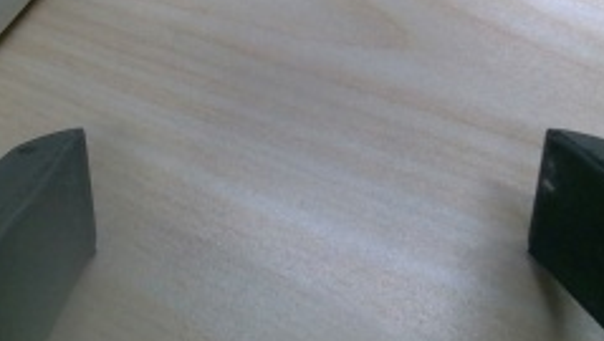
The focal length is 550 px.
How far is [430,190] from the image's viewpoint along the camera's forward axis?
0.380 feet

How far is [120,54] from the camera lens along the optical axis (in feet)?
0.405

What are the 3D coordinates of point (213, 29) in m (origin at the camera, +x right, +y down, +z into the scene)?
(-0.021, -0.034, 0.128)

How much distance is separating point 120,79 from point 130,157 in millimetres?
20

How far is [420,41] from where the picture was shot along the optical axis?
5.11 inches

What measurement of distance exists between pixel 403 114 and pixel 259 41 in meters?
0.037

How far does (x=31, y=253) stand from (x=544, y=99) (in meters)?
0.109

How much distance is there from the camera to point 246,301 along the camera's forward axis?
0.343 feet

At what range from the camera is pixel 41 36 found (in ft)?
0.406

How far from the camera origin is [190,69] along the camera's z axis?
0.123 metres

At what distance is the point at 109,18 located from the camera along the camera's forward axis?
0.127 m

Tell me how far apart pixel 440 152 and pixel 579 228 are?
0.125 ft

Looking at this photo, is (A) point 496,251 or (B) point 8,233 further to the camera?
(A) point 496,251

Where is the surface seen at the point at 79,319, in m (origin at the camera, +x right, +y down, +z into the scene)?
(-0.041, 0.028, 0.101)

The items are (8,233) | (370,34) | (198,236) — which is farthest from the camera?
(370,34)

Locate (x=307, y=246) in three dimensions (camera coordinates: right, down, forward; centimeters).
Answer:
(0.1, 1.5, 10.9)

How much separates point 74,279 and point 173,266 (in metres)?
0.020

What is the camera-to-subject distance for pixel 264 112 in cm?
12.0

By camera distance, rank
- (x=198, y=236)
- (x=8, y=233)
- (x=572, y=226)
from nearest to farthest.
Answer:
(x=8, y=233), (x=572, y=226), (x=198, y=236)

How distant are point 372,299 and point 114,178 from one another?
5.7cm

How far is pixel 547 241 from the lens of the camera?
9.4 centimetres

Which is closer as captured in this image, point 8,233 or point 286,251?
point 8,233

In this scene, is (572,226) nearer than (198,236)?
Yes
